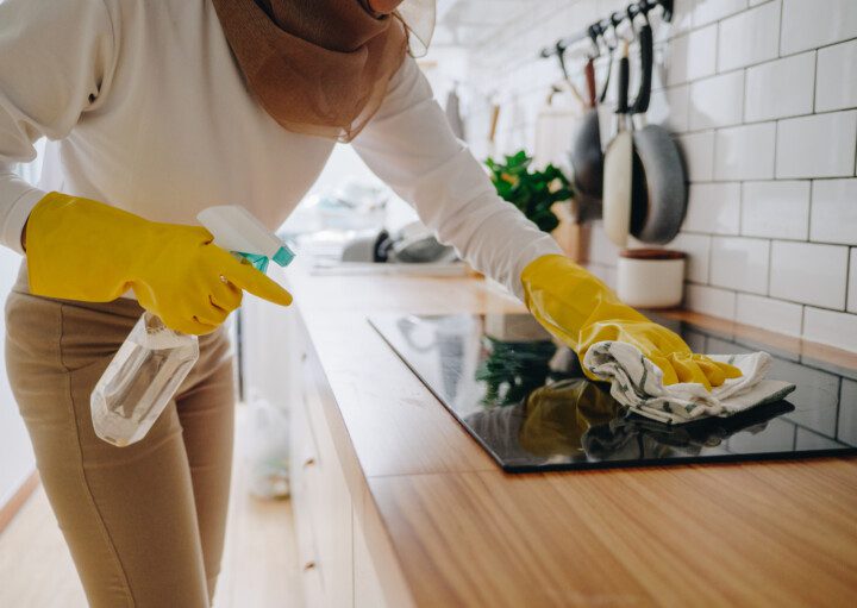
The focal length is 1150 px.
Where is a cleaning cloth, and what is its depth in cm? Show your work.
Pixel: (683, 395)
Edges: (588, 369), (788, 393)
Apparent size = sqrt((788 - 588)^2 + (393 - 369)^2) = 201 px
True size ≈ 20.6 cm
Depth = focal length * true size / apparent size = 1150 * 20.6 / 201 = 117.9 cm
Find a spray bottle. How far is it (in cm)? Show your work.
Pixel: (166, 345)
Edges: (101, 438), (256, 219)
Apparent size = sqrt((256 - 101)^2 + (438 - 219)^2) = 268 px
True size ≈ 29.5 cm
Depth = focal length * true size / apparent size = 1150 * 29.5 / 268 = 126.6 cm
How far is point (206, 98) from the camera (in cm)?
128.6
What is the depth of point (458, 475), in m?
1.021
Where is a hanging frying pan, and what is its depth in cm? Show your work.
Pixel: (657, 165)
Edges: (643, 13), (662, 242)
Apparent size = sqrt((662 - 643)^2 + (242 - 13)^2) = 230 px
True size ≈ 37.0 cm
Depth = focal length * true size / apparent size = 1150 * 37.0 / 230 = 185.0 cm
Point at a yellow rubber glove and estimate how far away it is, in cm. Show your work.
Pixel: (137, 264)
Edges: (25, 233), (289, 302)
Apparent size = sqrt((289 - 25)^2 + (302 - 233)^2) = 273 px
True size ≈ 26.6 cm
Depth = focal length * true size / apparent size = 1150 * 26.6 / 273 = 112.1 cm
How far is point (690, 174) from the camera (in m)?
1.842
